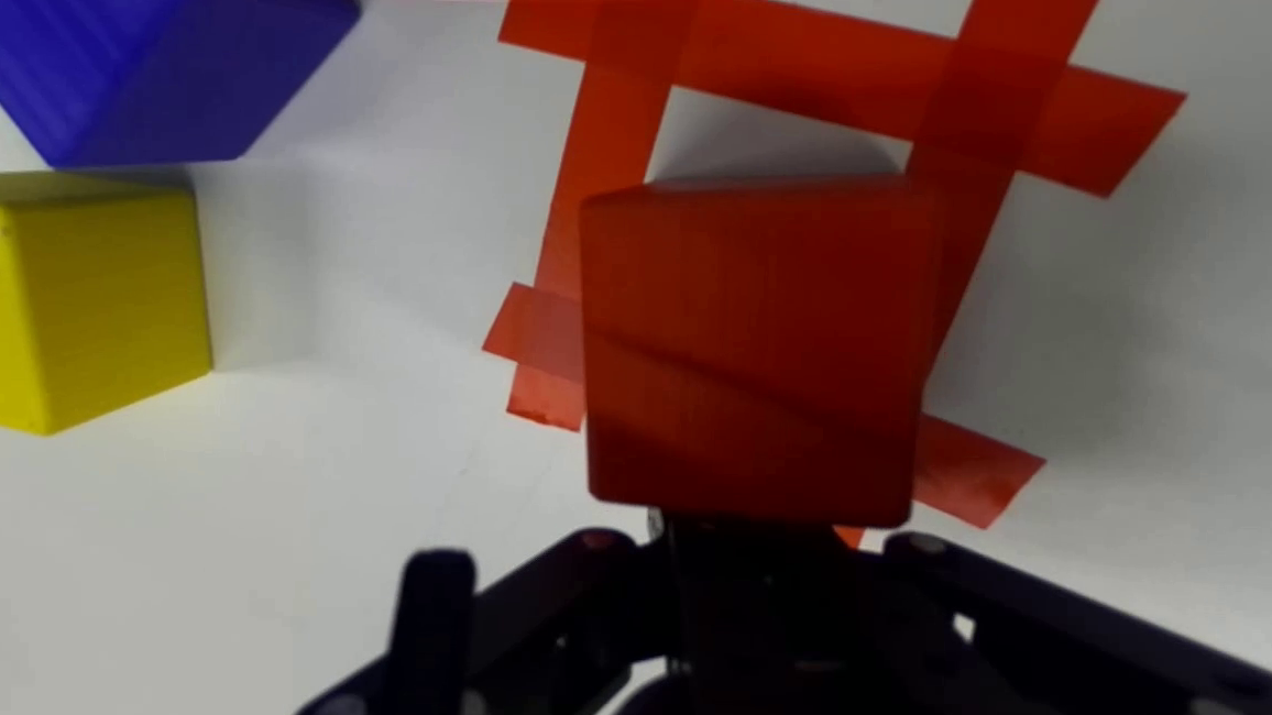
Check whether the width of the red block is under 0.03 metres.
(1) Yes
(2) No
2

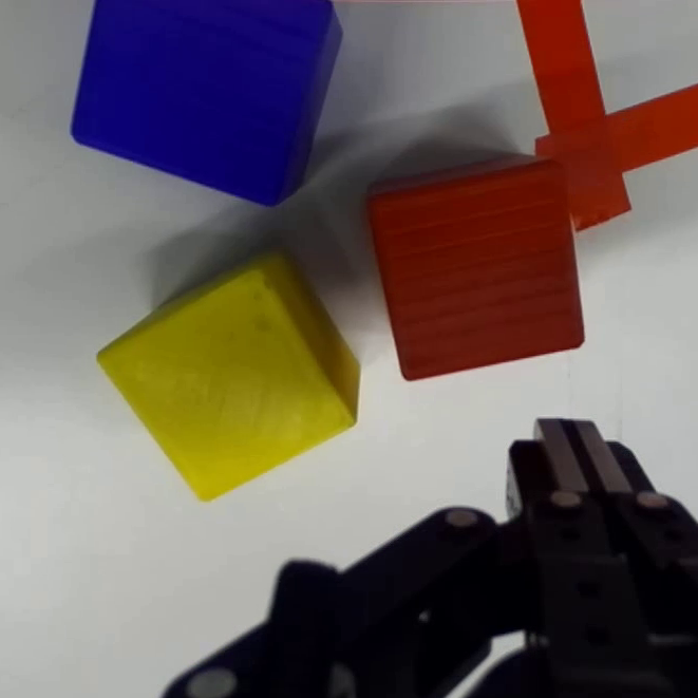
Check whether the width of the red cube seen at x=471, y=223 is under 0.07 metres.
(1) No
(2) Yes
2

